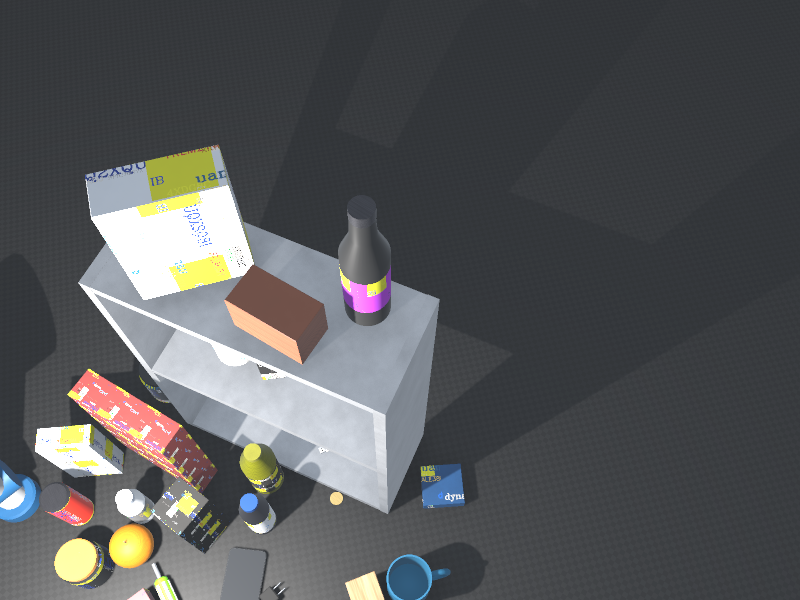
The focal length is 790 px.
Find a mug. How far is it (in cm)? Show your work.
Position in the image: (411, 578)
Opposite edges: (387, 577), (443, 577)
Size in pixels = 443 - 387 = 56 px
True size ≈ 10.4 cm
Depth = focal length × true size / size in pixels = 790 × 10.4 / 56 = 146.7 cm
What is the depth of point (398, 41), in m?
2.023
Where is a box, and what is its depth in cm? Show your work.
Position in the image: (79, 450)
Opposite edges: (40, 454), (117, 447)
Size in pixels = √((117 - 40)² + (454 - 447)²) = 77 px
True size ≈ 14.4 cm
Depth = focal length × true size / size in pixels = 790 × 14.4 / 77 = 147.7 cm
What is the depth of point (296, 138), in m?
1.885
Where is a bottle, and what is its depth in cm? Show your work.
Position in the image: (261, 468)
Opposite edges: (246, 475), (277, 460)
Size in pixels = √((277 - 246)² + (475 - 460)²) = 34 px
True size ≈ 6.0 cm
Depth = focal length × true size / size in pixels = 790 × 6.0 / 34 = 139.4 cm
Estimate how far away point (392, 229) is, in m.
1.776
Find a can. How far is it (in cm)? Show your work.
Position in the image: (66, 503)
Opposite edges: (60, 517), (73, 490)
Size in pixels = √((73 - 60)² + (517 - 490)²) = 30 px
True size ≈ 5.1 cm
Depth = focal length × true size / size in pixels = 790 × 5.1 / 30 = 134.3 cm
